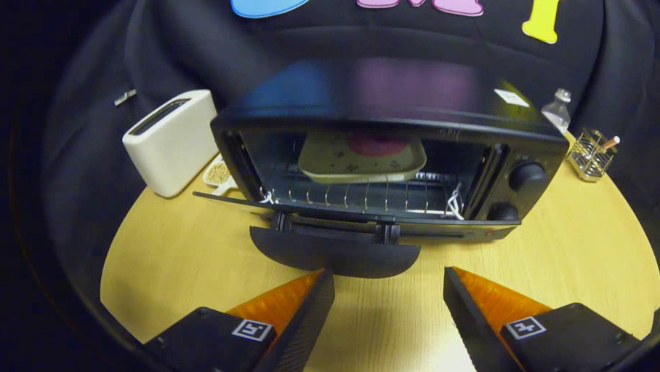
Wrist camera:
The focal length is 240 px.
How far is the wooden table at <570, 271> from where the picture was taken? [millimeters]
170 mm.

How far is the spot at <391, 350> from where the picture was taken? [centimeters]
17.4 cm.

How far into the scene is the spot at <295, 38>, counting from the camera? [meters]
0.599 m.

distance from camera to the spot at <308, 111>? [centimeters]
17.8 cm.

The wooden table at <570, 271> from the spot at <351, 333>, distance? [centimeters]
29.3 cm.

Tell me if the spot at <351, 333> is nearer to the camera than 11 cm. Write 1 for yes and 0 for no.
0

